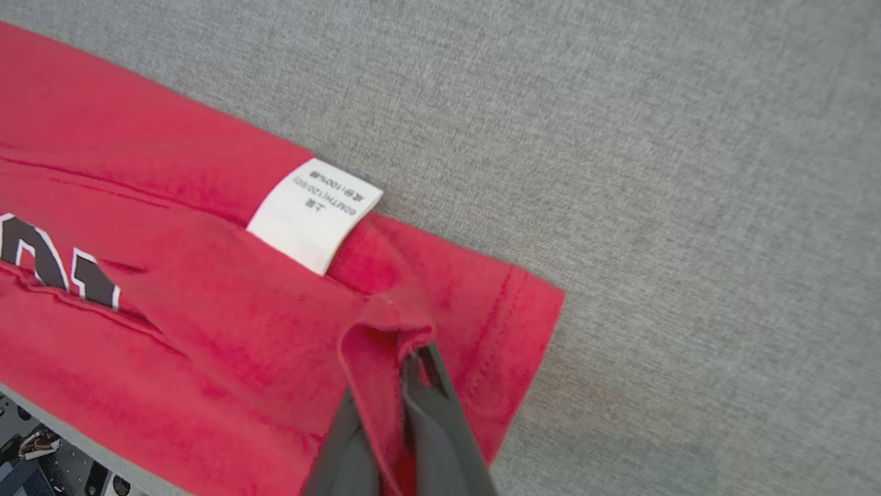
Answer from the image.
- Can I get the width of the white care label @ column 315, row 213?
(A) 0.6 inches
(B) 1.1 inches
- B
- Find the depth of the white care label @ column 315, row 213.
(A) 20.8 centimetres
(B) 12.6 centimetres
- B
